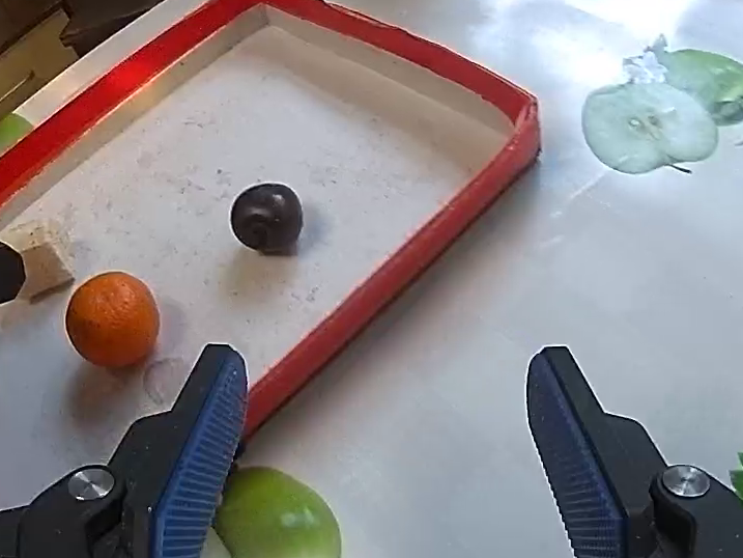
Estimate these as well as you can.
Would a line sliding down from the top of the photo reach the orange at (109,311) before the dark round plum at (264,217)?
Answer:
No
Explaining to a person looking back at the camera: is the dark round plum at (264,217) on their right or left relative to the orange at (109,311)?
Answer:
Left
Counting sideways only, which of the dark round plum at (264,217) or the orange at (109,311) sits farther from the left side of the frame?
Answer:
The dark round plum
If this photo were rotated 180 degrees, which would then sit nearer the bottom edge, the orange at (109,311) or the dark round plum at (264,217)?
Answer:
The dark round plum
